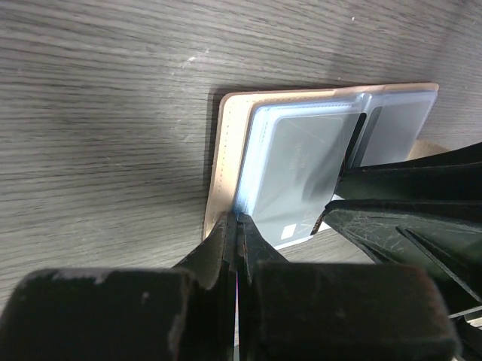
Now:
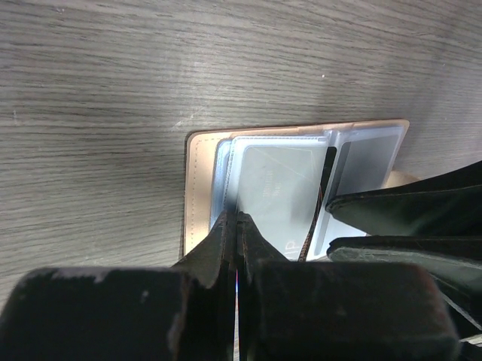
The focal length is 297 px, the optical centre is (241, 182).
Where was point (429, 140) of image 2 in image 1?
[447, 110]
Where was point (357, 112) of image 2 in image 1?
[382, 69]
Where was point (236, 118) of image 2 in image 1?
[256, 59]
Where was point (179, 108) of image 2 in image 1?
[192, 38]
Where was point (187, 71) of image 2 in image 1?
out of view
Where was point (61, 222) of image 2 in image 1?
[46, 173]
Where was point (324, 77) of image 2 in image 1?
[354, 20]
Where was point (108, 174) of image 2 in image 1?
[105, 115]
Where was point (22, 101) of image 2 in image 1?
out of view
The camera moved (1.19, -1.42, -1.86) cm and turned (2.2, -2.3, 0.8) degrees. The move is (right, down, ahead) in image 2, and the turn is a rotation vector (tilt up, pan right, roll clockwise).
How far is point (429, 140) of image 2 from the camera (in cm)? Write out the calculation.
Same point in image 1: (447, 110)
Lens distortion: small
With the camera's turn undone = (447, 110) rotated by (-2.2, 2.3, -0.8) degrees = (462, 117)
Parallax in x = 462 - 429 = 33 px
Pixels from centre = 462 - 241 = 221 px
Depth = (focal length × move right - pixels from centre × move ahead) / parallax = (297 × 1.19 - 221 × (-1.86)) / 33 = (353.43 - (-411.06)) / 33 = 764.49 / 33 = 23.2 cm
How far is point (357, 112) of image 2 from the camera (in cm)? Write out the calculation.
Same point in image 1: (382, 69)
Lens distortion: small
With the camera's turn undone = (382, 69) rotated by (-2.2, 2.3, -0.8) degrees = (393, 78)
Parallax in x = 393 - 357 = 36 px
Pixels from centre = 393 - 241 = 152 px
Depth = (focal length × move right - pixels from centre × move ahead) / parallax = (297 × 1.19 - 152 × (-1.86)) / 36 = (353.43 - (-282.72)) / 36 = 636.15 / 36 = 17.7 cm
